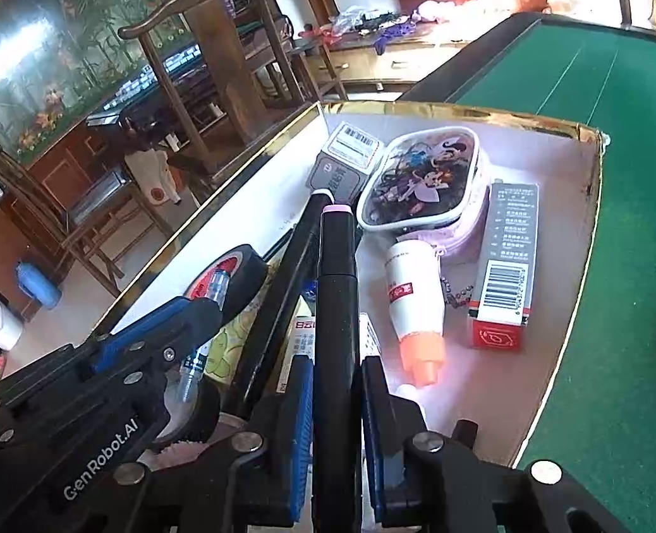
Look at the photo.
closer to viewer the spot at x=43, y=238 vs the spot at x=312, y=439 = the spot at x=312, y=439
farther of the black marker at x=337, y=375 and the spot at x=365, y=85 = the spot at x=365, y=85
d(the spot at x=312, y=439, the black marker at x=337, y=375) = 2.1 centimetres
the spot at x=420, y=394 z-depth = 16.8 centimetres
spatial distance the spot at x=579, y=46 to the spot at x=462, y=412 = 47.1 centimetres
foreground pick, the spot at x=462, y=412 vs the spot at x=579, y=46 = the spot at x=462, y=412
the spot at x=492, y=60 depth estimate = 38.1 centimetres
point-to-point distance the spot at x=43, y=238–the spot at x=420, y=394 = 272.4 centimetres
